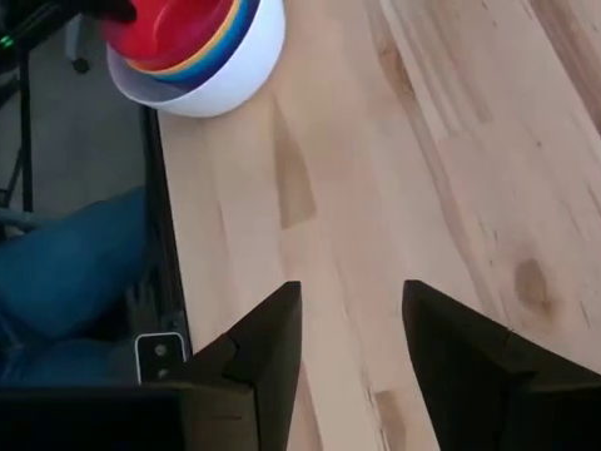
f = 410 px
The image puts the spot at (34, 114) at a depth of 2.25 m.
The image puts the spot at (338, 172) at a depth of 0.31 m.
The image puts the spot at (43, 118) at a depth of 2.21 m.
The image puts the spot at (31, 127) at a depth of 2.24 m.
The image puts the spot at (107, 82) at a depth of 1.99 m.
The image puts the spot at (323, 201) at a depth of 0.31 m.
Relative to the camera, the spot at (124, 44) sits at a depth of 0.33 m.
